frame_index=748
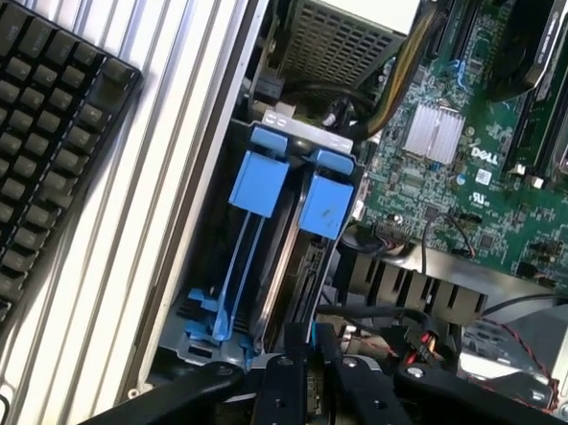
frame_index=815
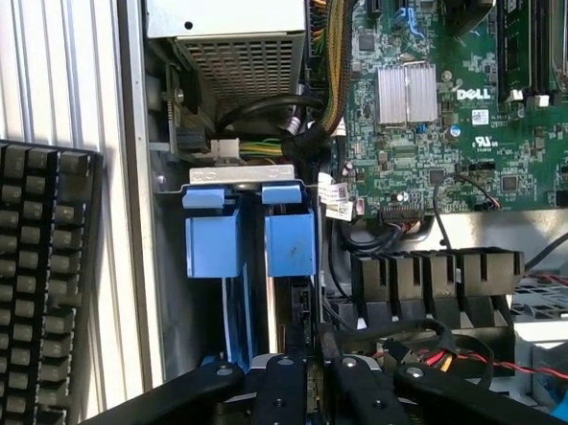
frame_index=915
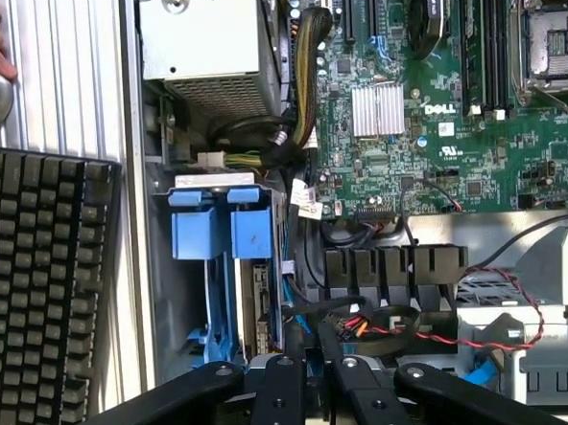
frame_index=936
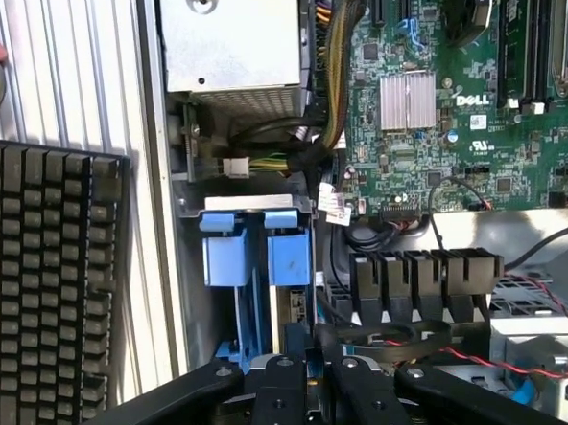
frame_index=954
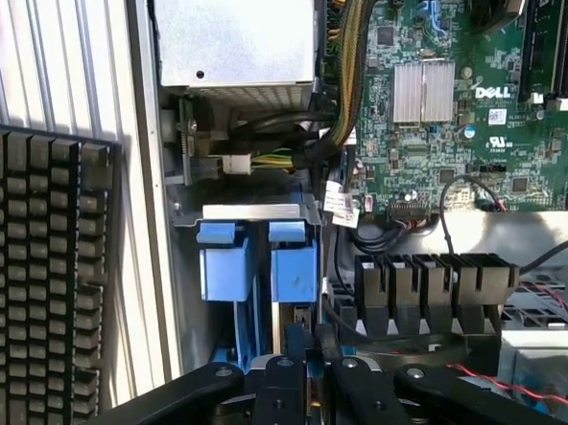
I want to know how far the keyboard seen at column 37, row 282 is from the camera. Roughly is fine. 32 centimetres
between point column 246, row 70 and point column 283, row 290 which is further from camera Point column 283, row 290
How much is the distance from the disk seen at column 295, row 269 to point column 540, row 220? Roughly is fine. 26 centimetres
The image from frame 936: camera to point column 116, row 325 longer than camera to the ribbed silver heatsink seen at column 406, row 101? Yes
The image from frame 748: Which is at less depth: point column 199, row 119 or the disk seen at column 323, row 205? The disk seen at column 323, row 205
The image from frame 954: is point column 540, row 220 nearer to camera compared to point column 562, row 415 No
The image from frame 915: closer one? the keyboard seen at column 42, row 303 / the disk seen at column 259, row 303 The disk
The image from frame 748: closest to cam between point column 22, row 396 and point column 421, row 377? Point column 421, row 377
